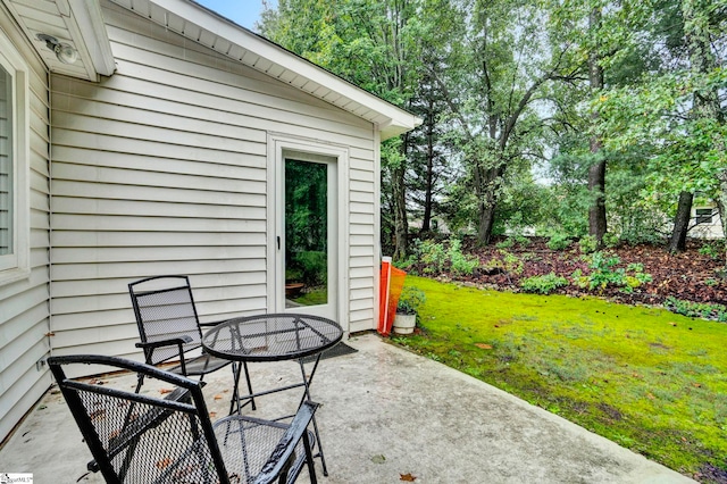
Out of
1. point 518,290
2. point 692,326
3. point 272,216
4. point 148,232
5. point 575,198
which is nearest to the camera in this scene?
point 148,232

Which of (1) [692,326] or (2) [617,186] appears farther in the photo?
(2) [617,186]

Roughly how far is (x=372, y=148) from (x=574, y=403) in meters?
3.21

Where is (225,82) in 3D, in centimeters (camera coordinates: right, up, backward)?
(-133, 154, -327)

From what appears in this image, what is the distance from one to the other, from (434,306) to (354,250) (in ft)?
7.66

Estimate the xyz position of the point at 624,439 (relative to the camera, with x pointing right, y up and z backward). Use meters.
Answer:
(1.58, -1.19, -2.05)

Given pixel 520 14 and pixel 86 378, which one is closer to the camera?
pixel 86 378

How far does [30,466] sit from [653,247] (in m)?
10.4

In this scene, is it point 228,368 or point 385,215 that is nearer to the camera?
point 228,368

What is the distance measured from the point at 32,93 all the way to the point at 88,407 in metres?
2.52

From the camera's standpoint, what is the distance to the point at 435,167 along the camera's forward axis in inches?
488

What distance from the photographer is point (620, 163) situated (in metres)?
8.07

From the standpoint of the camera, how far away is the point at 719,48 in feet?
19.1

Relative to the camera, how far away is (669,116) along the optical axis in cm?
593

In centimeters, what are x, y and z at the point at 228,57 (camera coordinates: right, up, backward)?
(-131, 179, -329)

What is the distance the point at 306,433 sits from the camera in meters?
1.25

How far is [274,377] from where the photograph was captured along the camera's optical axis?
2834 mm

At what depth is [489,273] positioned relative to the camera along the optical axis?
318 inches

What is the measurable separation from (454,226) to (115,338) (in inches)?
435

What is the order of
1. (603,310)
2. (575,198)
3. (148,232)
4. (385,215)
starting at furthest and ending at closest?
(385,215) > (575,198) > (603,310) > (148,232)

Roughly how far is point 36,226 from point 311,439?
2.43 m

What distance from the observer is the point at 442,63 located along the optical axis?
11.0 metres

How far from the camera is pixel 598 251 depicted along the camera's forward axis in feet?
25.7
